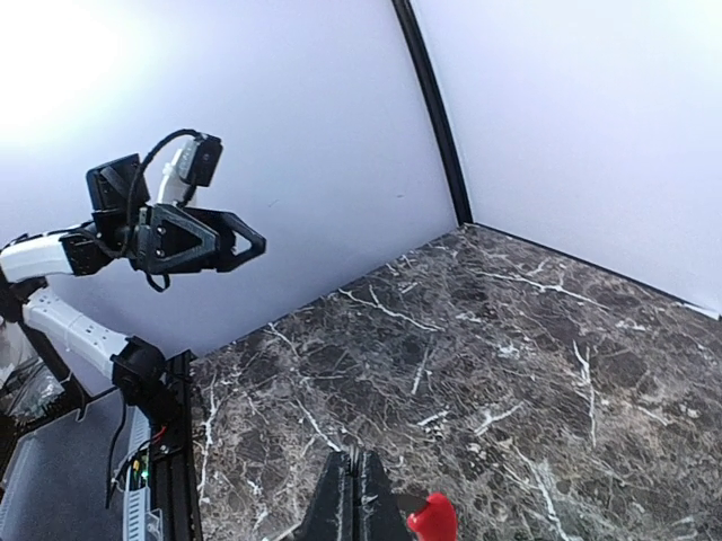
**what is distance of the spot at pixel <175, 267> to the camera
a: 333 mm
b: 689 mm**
a

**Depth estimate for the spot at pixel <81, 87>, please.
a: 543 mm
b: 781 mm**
a

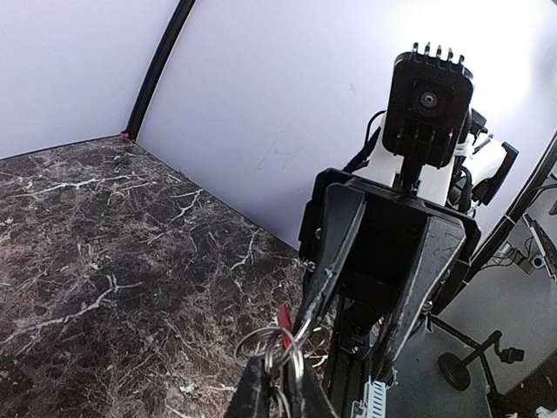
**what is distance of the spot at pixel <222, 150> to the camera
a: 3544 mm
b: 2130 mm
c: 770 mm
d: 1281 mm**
c

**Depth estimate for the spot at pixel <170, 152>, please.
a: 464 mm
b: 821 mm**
b

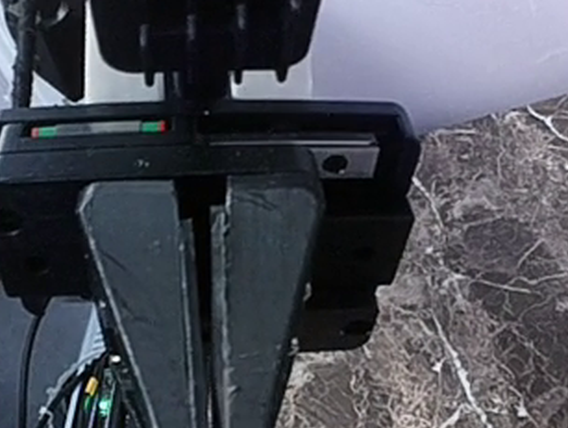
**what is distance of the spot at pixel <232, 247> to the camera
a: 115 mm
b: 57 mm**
a

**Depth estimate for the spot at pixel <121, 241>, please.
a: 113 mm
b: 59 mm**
a

